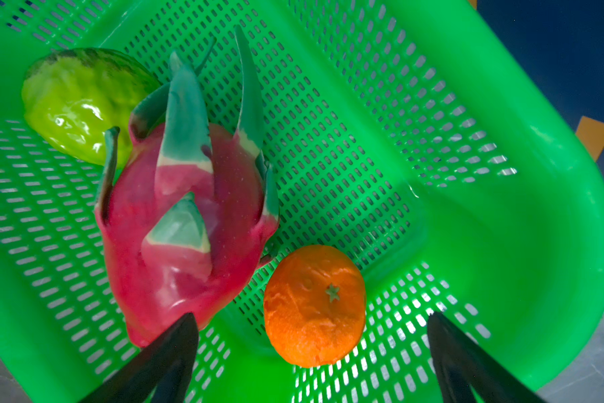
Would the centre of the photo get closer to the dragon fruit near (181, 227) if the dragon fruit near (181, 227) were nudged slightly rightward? Yes.
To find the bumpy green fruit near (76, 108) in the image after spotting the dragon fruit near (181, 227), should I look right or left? Left.
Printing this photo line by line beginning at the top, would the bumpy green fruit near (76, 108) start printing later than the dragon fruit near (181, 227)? No.
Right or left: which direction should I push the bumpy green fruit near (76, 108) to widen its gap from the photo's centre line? Left.
